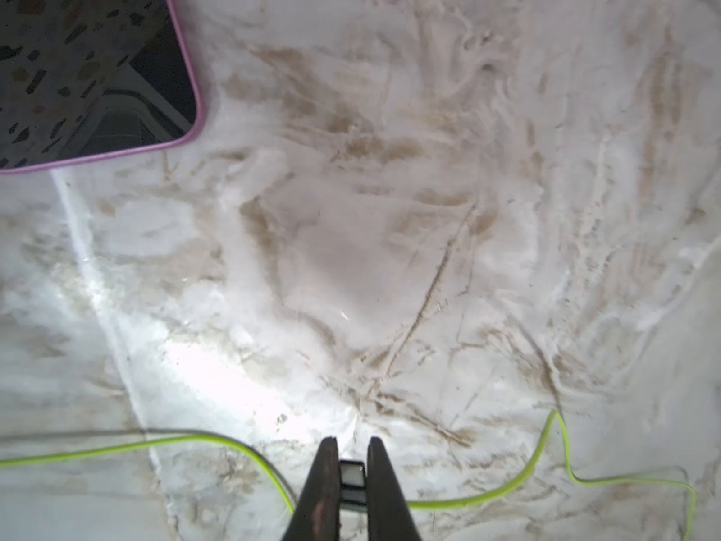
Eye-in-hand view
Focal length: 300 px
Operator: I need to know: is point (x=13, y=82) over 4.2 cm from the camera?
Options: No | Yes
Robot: Yes
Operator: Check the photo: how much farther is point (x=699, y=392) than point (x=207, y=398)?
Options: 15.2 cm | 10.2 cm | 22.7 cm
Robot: 10.2 cm
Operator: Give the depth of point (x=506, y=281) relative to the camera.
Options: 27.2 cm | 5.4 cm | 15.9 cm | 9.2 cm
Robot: 15.9 cm
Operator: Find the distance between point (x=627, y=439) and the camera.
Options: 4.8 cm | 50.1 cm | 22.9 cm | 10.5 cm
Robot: 22.9 cm
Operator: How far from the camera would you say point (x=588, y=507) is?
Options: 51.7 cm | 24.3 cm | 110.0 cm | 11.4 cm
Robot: 24.3 cm
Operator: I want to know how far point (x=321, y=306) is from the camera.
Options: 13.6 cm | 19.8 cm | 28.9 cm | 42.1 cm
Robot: 13.6 cm
